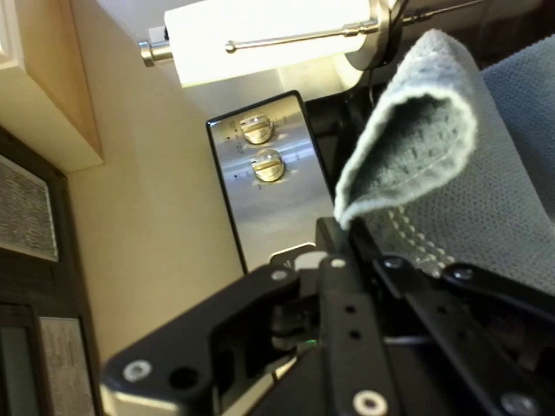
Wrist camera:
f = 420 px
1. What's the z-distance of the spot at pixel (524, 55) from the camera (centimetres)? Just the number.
35.9
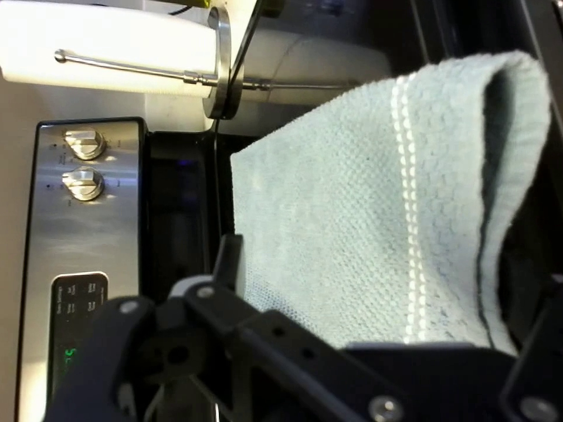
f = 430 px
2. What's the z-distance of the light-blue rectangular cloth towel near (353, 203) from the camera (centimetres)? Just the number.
24.8
